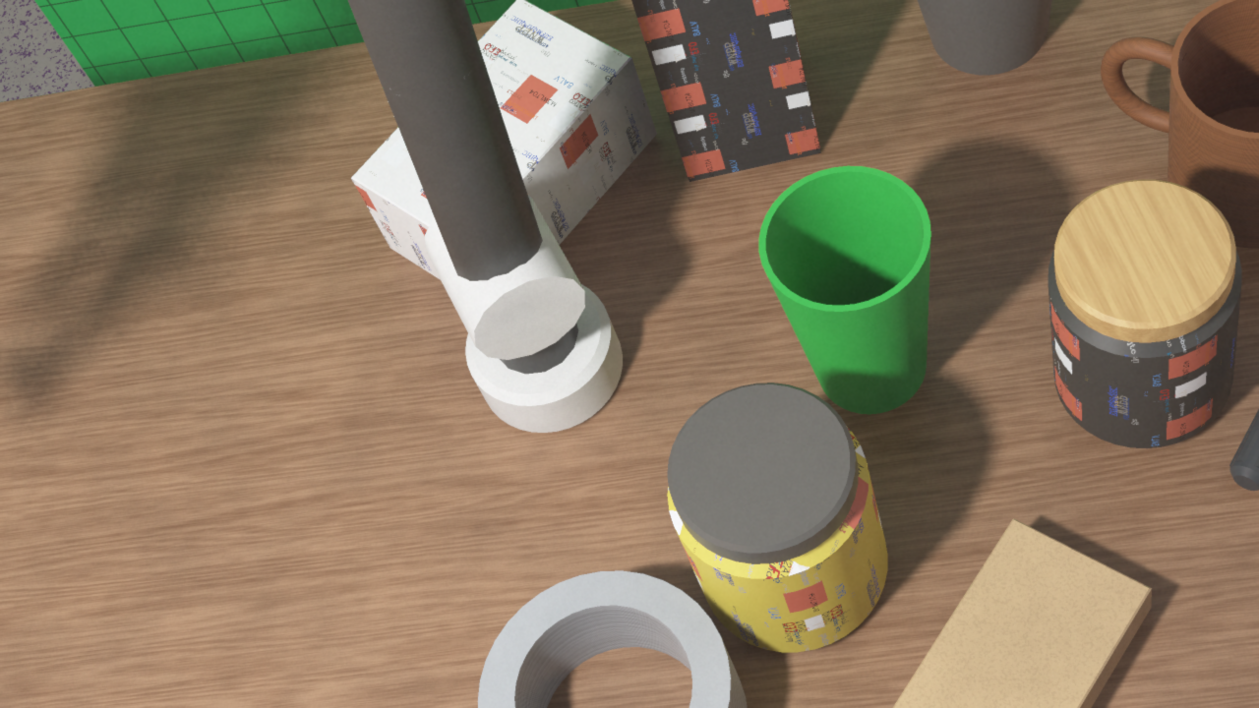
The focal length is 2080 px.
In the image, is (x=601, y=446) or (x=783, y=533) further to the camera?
(x=601, y=446)

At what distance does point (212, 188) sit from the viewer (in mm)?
1105

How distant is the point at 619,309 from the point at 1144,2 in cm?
30.6

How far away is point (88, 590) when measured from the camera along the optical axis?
99.8 cm

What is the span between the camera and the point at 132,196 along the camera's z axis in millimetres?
1114

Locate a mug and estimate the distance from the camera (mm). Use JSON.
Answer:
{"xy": [1217, 89], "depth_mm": 978}

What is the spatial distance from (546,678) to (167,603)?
0.654ft

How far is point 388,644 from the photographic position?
0.951m

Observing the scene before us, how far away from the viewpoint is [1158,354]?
2.774 feet

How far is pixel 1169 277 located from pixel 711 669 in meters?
0.246

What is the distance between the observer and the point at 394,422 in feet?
3.312

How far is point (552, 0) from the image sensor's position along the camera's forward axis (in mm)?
1599

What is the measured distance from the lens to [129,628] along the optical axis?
98.3cm

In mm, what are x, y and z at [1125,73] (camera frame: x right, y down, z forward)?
(244, -138, 1023)

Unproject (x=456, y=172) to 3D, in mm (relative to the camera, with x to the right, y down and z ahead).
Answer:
(-69, -72, 830)

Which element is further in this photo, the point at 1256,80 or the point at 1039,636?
the point at 1256,80

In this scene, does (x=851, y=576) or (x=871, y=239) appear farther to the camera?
(x=871, y=239)

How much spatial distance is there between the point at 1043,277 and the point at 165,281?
0.448m
